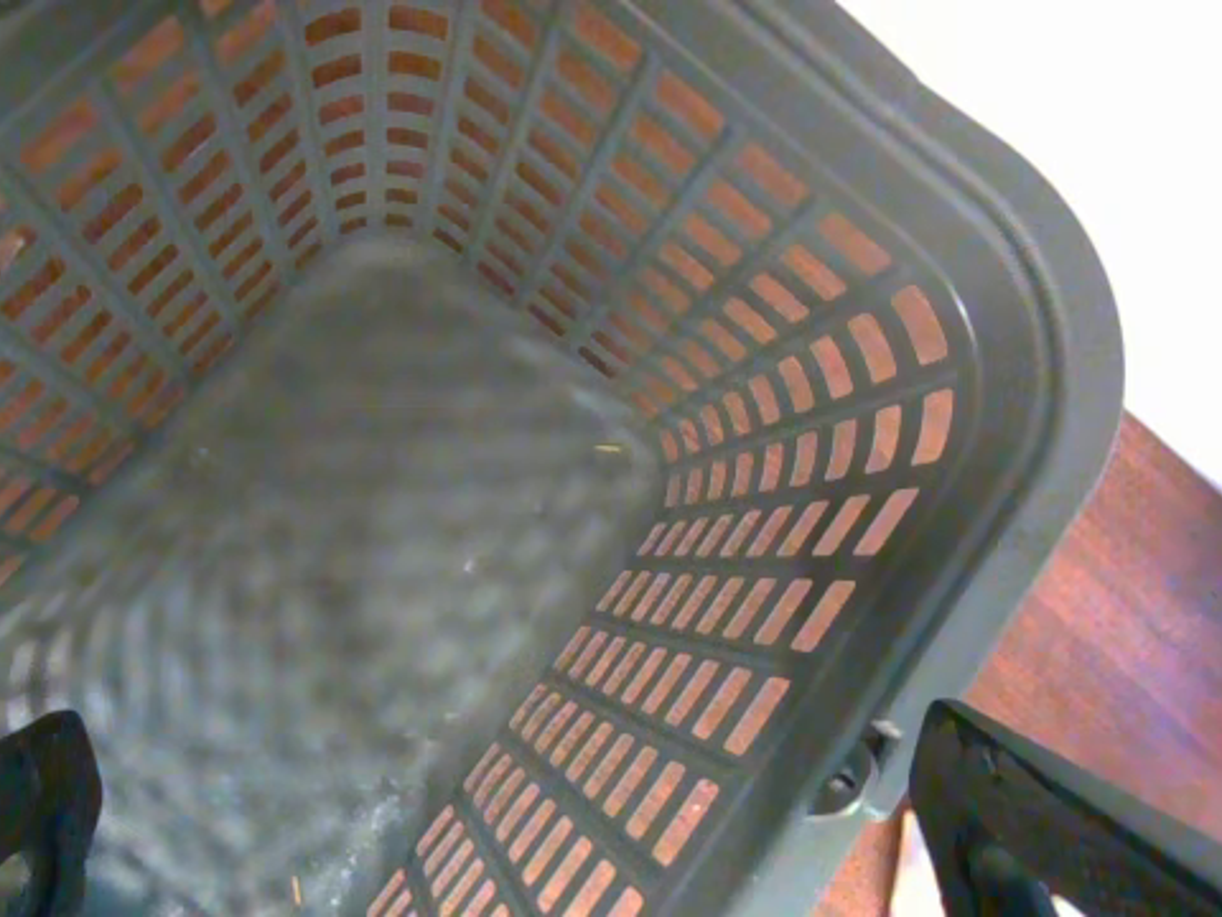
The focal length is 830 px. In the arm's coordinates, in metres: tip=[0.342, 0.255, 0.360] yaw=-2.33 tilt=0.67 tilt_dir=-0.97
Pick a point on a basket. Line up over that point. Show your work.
Basket: at (416, 396)
Spot straight below the gripper: (406, 653)
Gap right in the picture ≈ 0.001 m
Gap up in the picture ≈ 0.136 m
Picture right, in the arm's axes = (cos(yaw), sin(yaw)) = (cos(-2.33), sin(-2.33)) = (-0.688, -0.725)
Picture up, in the arm's axes = (-sin(yaw), cos(yaw)) = (0.725, -0.688)
Move = gap right × picture right + gap up × picture up = 0.001 × (-0.688, -0.725) + 0.136 × (0.725, -0.688) = (0.098, -0.094) m
New position = tip + move = (0.342, 0.255) + (0.098, -0.094) = (0.440, 0.161) m
Distance to move = √(0.098² + (-0.094)²) = 0.136 m
Lined up already (within 0.02 m)? 0.136 ≥ 0.02, so no
